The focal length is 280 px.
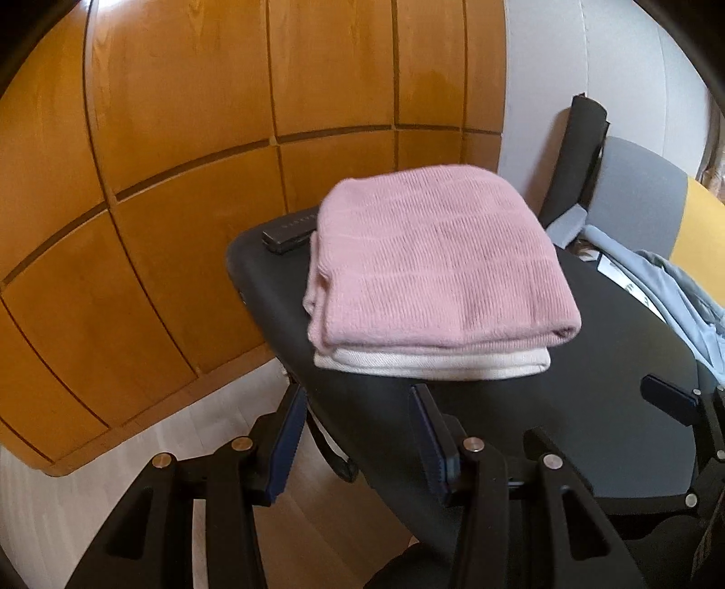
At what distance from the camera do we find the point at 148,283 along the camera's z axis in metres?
0.495

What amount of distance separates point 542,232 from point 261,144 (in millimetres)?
550

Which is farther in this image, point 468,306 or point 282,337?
point 282,337

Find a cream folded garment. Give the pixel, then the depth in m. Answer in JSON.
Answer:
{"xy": [430, 364], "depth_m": 0.246}

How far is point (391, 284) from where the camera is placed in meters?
0.232

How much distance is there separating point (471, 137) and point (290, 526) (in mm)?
1476

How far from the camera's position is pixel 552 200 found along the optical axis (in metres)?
0.891

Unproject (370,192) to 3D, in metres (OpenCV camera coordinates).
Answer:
(0.016, -0.143, 0.303)

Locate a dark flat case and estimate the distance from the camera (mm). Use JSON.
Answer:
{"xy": [290, 230], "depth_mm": 445}

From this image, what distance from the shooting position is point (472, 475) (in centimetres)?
6.5

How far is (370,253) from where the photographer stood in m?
0.255

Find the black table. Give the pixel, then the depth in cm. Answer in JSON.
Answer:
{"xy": [588, 407], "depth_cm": 22.0}

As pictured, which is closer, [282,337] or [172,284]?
[282,337]

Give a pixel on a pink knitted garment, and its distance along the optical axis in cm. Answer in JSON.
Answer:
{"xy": [434, 267], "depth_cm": 24.3}

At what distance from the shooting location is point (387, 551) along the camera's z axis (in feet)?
1.637

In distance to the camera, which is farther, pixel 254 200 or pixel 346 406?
pixel 254 200

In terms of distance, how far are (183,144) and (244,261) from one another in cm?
28.3

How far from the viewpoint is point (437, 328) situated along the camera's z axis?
0.723 ft

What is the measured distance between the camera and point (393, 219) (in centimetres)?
27.9

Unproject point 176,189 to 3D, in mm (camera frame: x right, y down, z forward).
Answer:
(-362, -252, 430)

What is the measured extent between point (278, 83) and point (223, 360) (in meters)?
0.768
